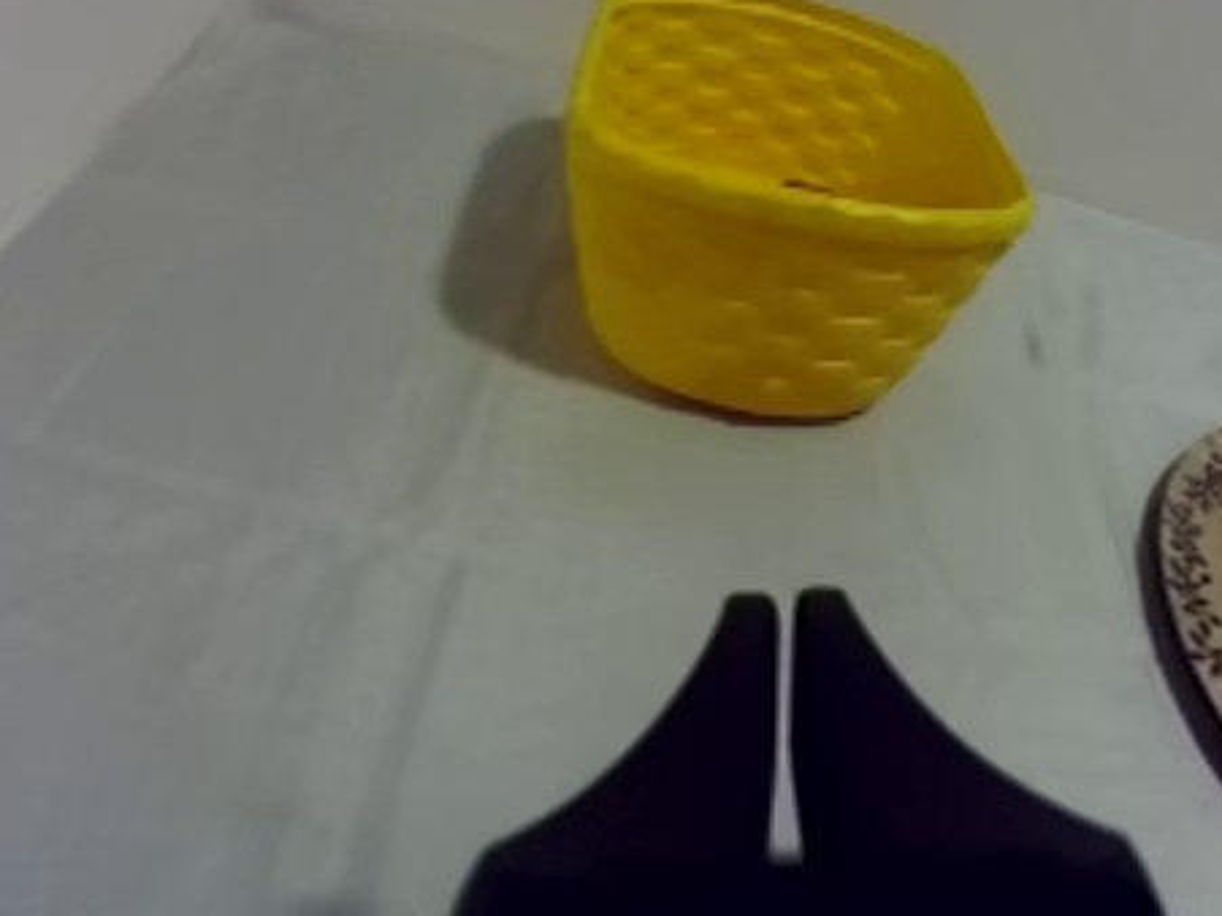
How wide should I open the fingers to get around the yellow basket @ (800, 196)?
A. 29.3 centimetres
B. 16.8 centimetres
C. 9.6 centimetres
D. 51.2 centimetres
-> B
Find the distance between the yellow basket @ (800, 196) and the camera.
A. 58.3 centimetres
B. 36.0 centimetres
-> B
